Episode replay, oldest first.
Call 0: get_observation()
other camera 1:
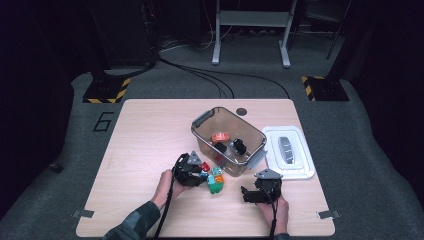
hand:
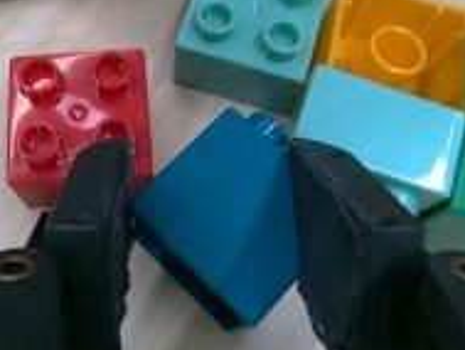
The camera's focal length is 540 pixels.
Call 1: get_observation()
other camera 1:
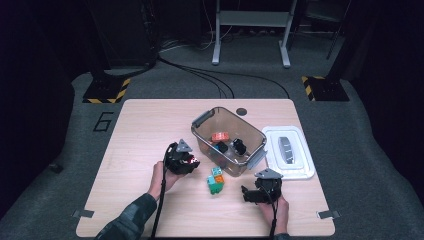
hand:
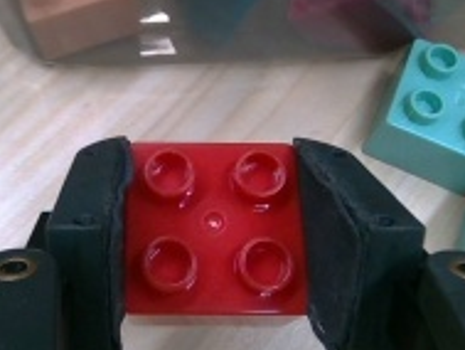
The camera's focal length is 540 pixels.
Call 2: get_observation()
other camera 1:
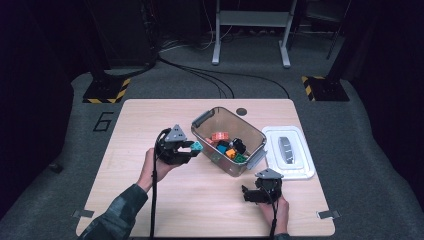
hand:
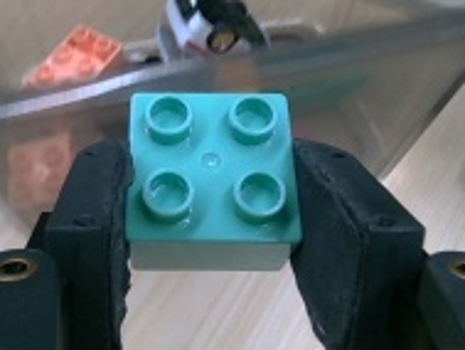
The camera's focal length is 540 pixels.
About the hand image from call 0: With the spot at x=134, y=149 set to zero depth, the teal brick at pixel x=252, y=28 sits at 3 cm.
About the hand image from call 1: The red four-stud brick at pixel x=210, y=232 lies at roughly 9 cm from the camera.
